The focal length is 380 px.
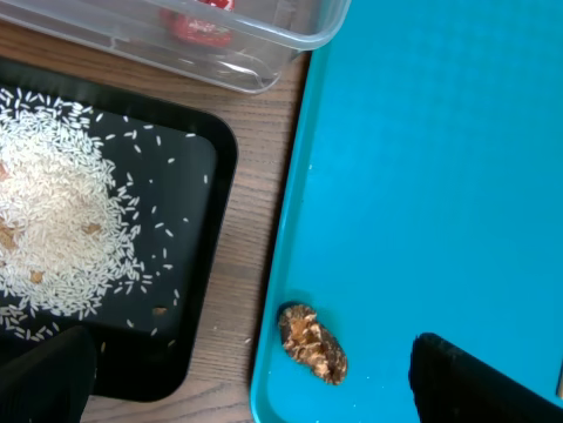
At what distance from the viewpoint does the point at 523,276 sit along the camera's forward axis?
1.107ft

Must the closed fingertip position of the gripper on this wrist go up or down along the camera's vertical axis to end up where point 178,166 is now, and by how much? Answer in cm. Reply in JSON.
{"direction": "up", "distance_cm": 6.6}

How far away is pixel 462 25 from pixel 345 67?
104 millimetres

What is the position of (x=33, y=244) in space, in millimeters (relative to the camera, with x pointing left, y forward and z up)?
(168, 245, -23)

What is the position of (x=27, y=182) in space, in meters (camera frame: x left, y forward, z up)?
(0.170, 0.241, 0.019)

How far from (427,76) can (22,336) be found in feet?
1.155

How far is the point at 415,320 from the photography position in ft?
1.037

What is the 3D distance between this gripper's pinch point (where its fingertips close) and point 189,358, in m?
0.186

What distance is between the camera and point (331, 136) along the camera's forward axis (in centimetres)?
29.0

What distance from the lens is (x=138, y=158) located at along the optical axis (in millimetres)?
257

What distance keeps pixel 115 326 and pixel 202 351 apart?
6.5 cm

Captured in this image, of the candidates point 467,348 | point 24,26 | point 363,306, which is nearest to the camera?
point 24,26

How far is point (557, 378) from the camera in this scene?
0.353m

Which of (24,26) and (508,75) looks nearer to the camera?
(24,26)

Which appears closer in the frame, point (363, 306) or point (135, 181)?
point (135, 181)

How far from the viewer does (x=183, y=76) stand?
10.40 inches

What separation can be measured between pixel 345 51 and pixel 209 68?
0.103 meters

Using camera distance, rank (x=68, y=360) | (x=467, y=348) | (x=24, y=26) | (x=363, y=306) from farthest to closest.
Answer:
(x=467, y=348), (x=363, y=306), (x=24, y=26), (x=68, y=360)

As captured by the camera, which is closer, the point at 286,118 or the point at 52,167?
the point at 52,167

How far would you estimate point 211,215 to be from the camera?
271 mm

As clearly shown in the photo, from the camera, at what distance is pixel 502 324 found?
1.102ft

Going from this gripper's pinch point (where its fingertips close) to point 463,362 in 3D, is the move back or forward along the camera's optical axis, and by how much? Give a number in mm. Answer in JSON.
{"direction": "back", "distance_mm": 17}

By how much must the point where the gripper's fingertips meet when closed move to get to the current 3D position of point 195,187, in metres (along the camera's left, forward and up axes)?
(0.054, 0.173, 0.051)

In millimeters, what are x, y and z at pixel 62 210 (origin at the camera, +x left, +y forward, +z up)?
(149, 248, 0)

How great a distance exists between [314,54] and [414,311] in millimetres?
215

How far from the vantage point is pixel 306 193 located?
28.8 cm

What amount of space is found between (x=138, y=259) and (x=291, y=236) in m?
0.111
